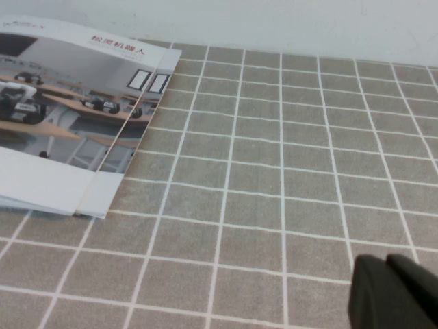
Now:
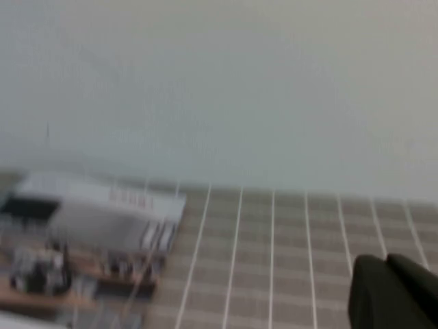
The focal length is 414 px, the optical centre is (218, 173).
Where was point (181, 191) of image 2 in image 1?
[175, 47]
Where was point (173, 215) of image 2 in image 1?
[167, 64]
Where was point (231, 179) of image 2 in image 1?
[231, 38]
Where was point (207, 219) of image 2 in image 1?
[204, 70]
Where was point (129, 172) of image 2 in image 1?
[114, 30]
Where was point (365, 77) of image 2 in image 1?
out of view
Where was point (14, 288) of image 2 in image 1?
out of view
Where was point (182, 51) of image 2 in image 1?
out of view
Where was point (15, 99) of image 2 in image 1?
out of view
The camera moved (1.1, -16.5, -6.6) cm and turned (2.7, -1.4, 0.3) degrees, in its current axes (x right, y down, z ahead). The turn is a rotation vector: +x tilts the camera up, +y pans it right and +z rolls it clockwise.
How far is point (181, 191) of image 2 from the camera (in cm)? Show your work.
Match in image 1: (175, 47)
Lens distortion: small
With the camera's turn undone = (175, 47) rotated by (-2.7, 1.4, -0.3) degrees = (185, 68)
Parallax in y = 68 - 191 = -123 px
Pixels from centre = 68 - 173 = -105 px
Depth = (focal length × move down - pixels from centre × move ahead) / parallax = (414 × (-16.5) - (-105) × (-6.6)) / (-123) = (-6831 - 693) / (-123) = -7524 / (-123) = 61.2 cm
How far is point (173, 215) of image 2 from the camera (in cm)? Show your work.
Match in image 1: (167, 64)
Lens distortion: small
With the camera's turn undone = (167, 64) rotated by (-2.7, 1.4, -0.3) degrees = (177, 85)
Parallax in y = 85 - 215 = -130 px
Pixels from centre = 85 - 173 = -88 px
Depth = (focal length × move down - pixels from centre × move ahead) / parallax = (414 × (-16.5) - (-88) × (-6.6)) / (-130) = (-6831 - 580.8) / (-130) = -7411.8 / (-130) = 57.0 cm
